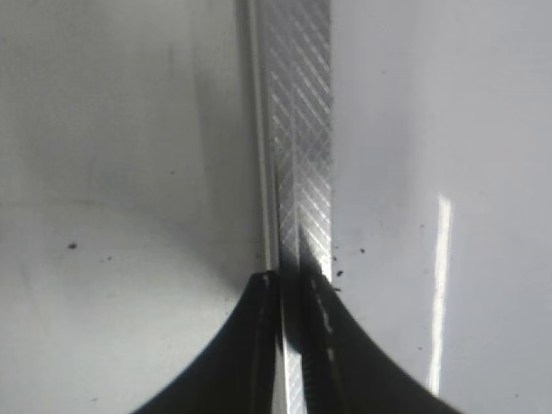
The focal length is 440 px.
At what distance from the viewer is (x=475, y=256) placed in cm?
14.0

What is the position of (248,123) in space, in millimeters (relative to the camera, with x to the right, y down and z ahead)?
(-7, -21, 109)

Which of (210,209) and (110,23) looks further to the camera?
(210,209)

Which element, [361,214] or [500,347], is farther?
[500,347]

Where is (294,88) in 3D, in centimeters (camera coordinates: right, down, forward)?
(0.4, -2.7, 9.9)

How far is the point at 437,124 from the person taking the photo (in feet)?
0.400

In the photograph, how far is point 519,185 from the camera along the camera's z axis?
0.135 m

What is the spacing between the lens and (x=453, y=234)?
135 mm

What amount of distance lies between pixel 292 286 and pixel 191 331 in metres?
0.034

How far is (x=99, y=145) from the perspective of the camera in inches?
4.05

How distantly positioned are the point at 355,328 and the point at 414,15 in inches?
3.03

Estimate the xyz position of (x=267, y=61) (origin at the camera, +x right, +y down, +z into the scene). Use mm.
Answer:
(-2, -32, 96)

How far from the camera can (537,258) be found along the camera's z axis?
148mm

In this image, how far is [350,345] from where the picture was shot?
83mm

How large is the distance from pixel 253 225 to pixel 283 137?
0.028 meters

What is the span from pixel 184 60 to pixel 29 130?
0.038m

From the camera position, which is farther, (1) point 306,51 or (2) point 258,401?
(1) point 306,51

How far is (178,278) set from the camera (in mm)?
120

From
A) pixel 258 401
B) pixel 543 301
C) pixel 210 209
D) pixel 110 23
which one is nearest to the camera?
pixel 258 401

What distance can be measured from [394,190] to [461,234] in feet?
0.094

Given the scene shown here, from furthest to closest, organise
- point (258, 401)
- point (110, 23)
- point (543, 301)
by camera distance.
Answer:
1. point (543, 301)
2. point (110, 23)
3. point (258, 401)

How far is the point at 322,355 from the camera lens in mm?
83
